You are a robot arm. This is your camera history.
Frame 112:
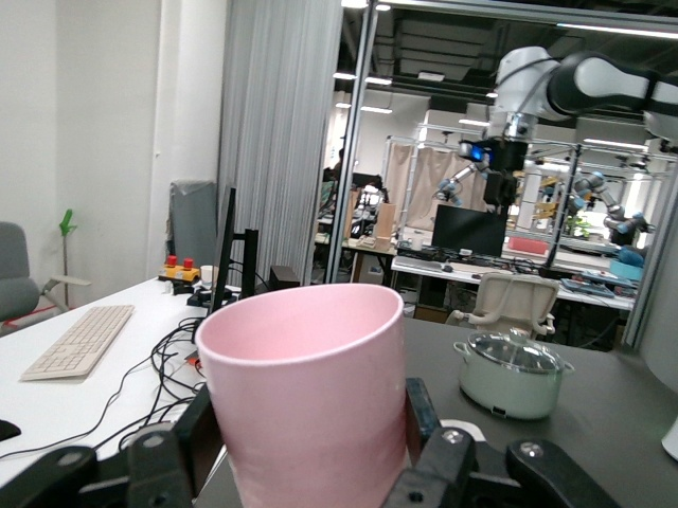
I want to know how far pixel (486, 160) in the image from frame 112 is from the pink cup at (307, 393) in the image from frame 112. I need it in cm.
About 85.2 centimeters.
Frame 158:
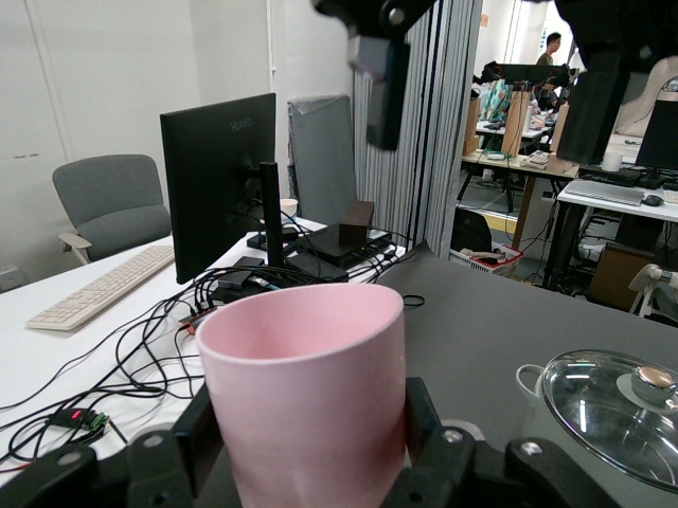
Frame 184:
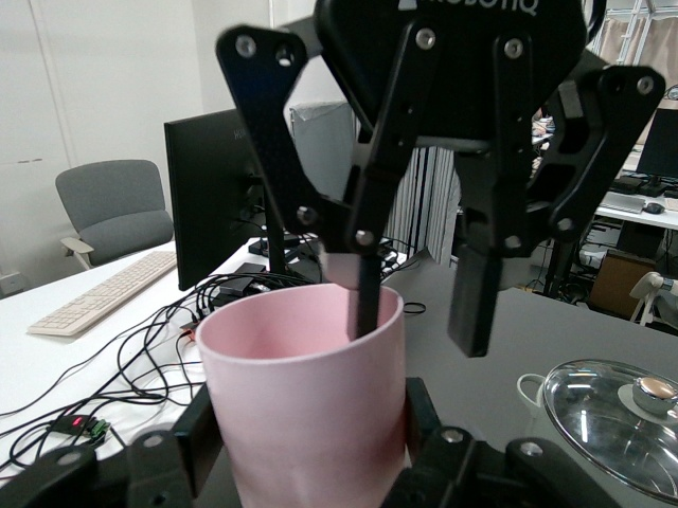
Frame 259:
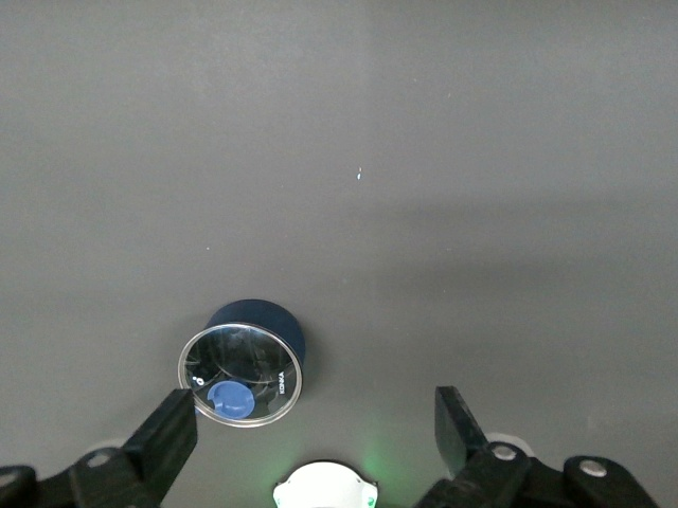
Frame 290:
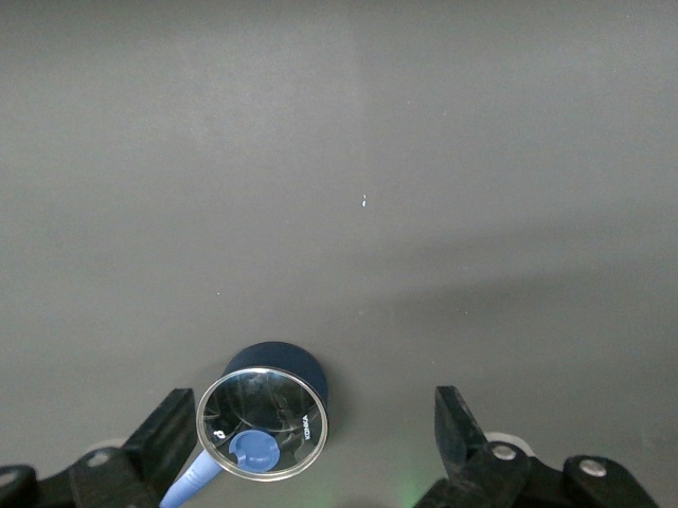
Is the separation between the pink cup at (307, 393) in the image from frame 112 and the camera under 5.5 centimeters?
Nope
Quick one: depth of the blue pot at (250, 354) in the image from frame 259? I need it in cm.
Around 55.5 centimeters.
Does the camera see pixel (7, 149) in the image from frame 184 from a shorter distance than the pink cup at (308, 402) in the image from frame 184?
Nope
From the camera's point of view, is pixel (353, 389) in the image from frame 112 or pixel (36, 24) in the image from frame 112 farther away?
Pixel (36, 24) in the image from frame 112 sits farther back.
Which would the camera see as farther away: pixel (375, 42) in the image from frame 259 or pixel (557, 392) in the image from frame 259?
Pixel (557, 392) in the image from frame 259 lies farther out.
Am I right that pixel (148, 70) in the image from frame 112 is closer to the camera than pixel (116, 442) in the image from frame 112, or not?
Nope
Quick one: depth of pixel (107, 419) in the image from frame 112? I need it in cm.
79.3 centimeters or so.
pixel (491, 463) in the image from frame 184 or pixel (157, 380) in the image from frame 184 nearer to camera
Pixel (491, 463) in the image from frame 184 sits closer.
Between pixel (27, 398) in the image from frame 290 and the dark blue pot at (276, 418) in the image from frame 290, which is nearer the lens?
The dark blue pot at (276, 418) in the image from frame 290 sits closer.
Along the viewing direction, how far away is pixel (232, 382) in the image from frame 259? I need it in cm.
Roughly 51.1 centimeters from the viewpoint.
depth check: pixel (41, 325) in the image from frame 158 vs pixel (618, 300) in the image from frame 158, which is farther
That would be pixel (618, 300) in the image from frame 158.
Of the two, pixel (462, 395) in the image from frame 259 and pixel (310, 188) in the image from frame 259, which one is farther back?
Pixel (462, 395) in the image from frame 259, I'd say.
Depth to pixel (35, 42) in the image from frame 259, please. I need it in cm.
Roughly 50.4 centimeters from the viewpoint.
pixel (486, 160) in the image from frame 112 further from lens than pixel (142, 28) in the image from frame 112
Nope
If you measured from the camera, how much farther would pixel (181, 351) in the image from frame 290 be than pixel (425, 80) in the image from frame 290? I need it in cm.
About 9.9 centimeters further away.
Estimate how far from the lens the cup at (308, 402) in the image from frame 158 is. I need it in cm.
It's about 11.0 centimeters away.
